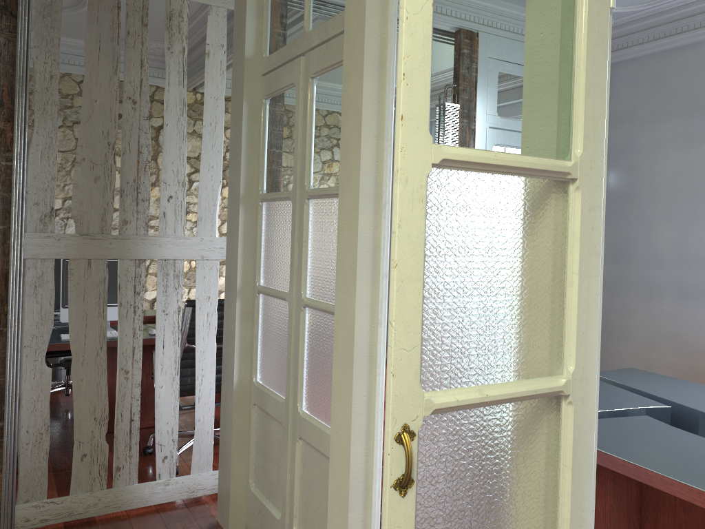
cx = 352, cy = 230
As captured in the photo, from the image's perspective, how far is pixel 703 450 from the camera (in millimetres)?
2340

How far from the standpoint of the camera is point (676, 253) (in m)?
4.13

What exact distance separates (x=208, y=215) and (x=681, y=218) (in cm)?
310

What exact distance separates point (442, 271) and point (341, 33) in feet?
4.68

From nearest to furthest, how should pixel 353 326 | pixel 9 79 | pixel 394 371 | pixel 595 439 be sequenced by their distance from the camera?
pixel 394 371 → pixel 595 439 → pixel 353 326 → pixel 9 79

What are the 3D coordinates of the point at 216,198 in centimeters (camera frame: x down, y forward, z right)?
(-17, 325, -72)

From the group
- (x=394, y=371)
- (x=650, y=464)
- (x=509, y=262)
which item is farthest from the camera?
(x=650, y=464)

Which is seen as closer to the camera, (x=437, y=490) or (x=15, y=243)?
(x=437, y=490)

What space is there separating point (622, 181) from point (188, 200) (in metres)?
3.94

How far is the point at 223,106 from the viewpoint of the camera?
326 centimetres

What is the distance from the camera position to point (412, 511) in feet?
3.38

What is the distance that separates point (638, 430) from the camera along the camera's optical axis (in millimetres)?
2565

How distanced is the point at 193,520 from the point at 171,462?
12.3 inches

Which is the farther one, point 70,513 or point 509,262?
point 70,513

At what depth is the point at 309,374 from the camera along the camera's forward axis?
2.39m

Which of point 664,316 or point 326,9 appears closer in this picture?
point 326,9

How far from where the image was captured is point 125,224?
3022 millimetres

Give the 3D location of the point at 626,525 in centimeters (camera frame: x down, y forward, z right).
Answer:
(130, 269, 121)

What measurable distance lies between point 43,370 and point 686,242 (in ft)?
12.8

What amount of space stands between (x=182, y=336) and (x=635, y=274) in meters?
3.15

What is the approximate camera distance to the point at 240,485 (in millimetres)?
2895

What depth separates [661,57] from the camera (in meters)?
4.26

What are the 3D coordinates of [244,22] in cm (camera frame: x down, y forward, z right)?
(-98, 288, -51)
